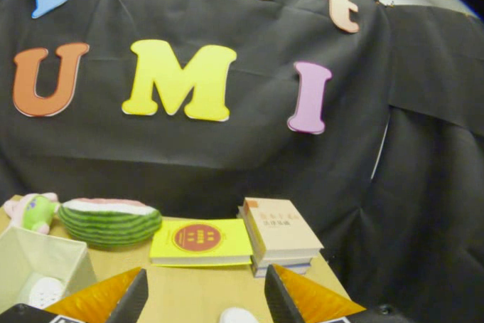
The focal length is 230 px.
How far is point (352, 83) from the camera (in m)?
0.75
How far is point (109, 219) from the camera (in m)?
0.53
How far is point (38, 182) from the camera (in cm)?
72.0
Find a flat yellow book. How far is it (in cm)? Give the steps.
Location: (200, 241)
Endpoints: (151, 243), (249, 241)
Span in pixels = sqrt((249 - 151)**2 + (243 - 241)**2) = 98 px
Real span ~ 26.7 cm
Depth = focal length * real span / span in pixels = 230 * 26.7 / 98 = 62.7 cm
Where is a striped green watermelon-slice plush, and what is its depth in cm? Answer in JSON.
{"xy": [109, 220], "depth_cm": 52.6}
